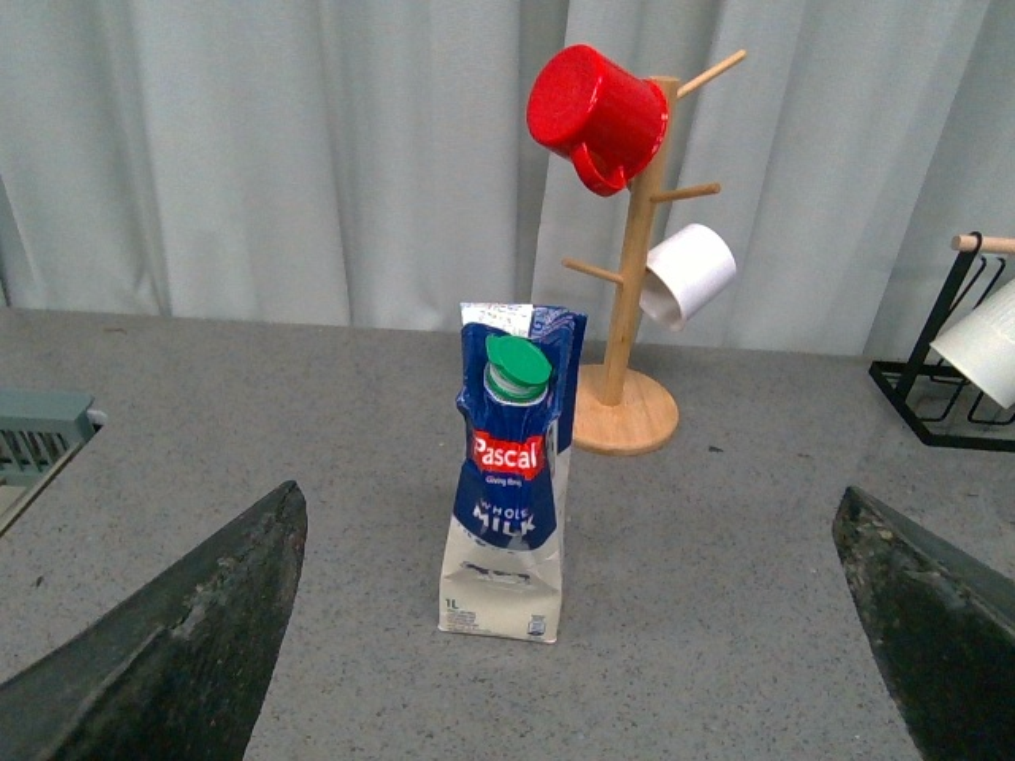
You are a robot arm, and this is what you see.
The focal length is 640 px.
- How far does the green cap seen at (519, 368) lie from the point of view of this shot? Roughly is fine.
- 12in from the camera.
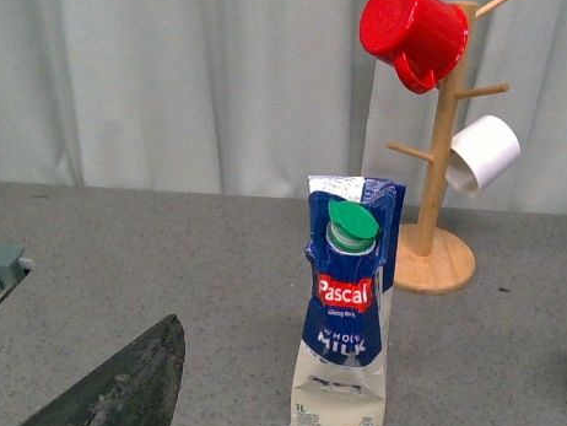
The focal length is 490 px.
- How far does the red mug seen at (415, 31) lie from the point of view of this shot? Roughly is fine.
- 15in from the camera.
